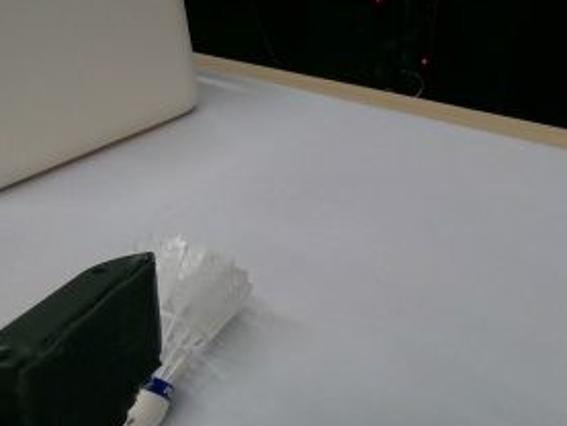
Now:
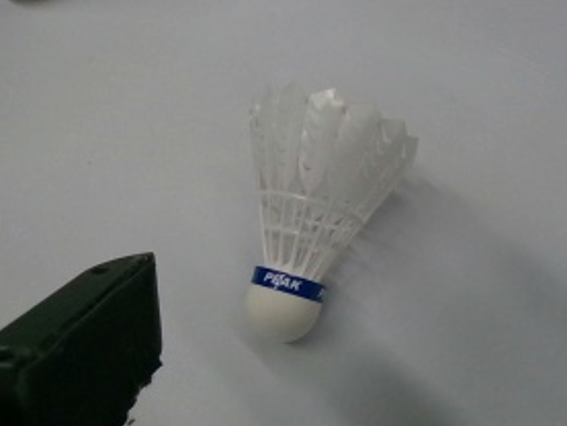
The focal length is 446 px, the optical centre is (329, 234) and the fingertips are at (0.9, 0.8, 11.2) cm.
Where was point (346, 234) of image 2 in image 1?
[196, 346]
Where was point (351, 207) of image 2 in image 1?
[197, 323]
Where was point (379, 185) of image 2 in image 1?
[217, 303]
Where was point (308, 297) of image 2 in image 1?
[157, 393]
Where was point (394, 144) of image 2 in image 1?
[225, 273]
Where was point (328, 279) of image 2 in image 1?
[183, 390]
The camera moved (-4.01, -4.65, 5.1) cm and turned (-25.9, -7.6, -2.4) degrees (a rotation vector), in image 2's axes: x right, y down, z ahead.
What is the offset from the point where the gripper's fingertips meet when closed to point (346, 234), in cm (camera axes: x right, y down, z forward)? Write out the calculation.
In image 1: (196, 346)
Lens distortion: small
Without the rotation = (196, 346) rotated by (25.9, 7.6, 2.4) degrees = (260, 136)
Shift in y = 136 - 234 = -98 px
Pixels from centre = 136 - 234 = -98 px
Depth = (focal length * move down - pixels from centre * move ahead) / shift = (446 * (-4.65) - (-98) * 5.1) / (-98) = (-2073.9 - (-499.8)) / (-98) = -1574.1 / (-98) = 16.1 cm
Right of the camera = (x - centre x) * depth / focal length = (346 - 329) * 16.1 / 446 = 0.6 cm
Down from the camera = (y - centre y) * depth / focal length = (234 - 234) * 16.1 / 446 = 0.0 cm
Offset = (right, down, depth) - fingertips = (0.6, 0.0, 16.1) - (0.9, 0.8, 11.2) = (-0.3, -0.8, 4.9) cm
Would the fingertips close on that exact spot? no
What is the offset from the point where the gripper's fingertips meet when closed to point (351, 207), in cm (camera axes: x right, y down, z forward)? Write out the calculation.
In image 1: (197, 323)
Lens distortion: small
Without the rotation = (197, 323) rotated by (25.9, 7.6, 2.4) degrees = (259, 113)
Shift in y = 113 - 207 = -94 px
Pixels from centre = 113 - 234 = -121 px
Depth = (focal length * move down - pixels from centre * move ahead) / shift = (446 * (-4.65) - (-121) * 5.1) / (-94) = (-2073.9 - (-617.1)) / (-94) = -1456.8 / (-94) = 15.5 cm
Right of the camera = (x - centre x) * depth / focal length = (351 - 329) * 15.5 / 446 = 0.8 cm
Down from the camera = (y - centre y) * depth / focal length = (207 - 234) * 15.5 / 446 = -0.9 cm
Offset = (right, down, depth) - fingertips = (0.8, -0.9, 15.5) - (0.9, 0.8, 11.2) = (-0.1, -1.7, 4.3) cm
Would the fingertips close on that exact spot? no
